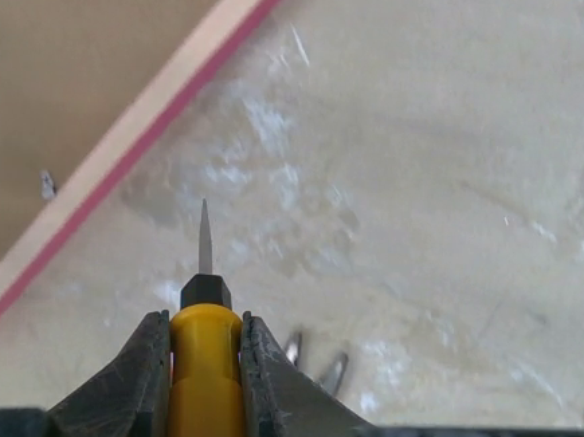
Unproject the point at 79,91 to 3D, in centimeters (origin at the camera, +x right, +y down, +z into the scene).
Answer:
(-11.1, -6.7, 29.5)

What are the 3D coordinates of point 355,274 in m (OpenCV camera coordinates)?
(0.029, 0.027, 0.283)

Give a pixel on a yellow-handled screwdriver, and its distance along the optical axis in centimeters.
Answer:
(207, 409), 10.3 centimeters

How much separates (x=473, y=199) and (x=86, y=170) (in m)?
0.190

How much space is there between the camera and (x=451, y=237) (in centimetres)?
27.2

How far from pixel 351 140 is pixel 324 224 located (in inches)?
1.64

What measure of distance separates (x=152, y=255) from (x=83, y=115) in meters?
0.082

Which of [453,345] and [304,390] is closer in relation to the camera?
[304,390]

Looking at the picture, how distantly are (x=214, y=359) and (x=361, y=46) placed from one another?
0.640 ft

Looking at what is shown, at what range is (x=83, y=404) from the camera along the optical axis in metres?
0.083

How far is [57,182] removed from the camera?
30.5cm

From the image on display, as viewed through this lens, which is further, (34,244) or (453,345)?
(34,244)

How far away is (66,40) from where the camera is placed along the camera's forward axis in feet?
0.965

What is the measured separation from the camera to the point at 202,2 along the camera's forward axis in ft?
0.907

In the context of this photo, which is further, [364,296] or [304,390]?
[364,296]

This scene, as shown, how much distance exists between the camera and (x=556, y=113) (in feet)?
0.847

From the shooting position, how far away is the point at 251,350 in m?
0.114

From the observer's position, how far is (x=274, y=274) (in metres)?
0.292
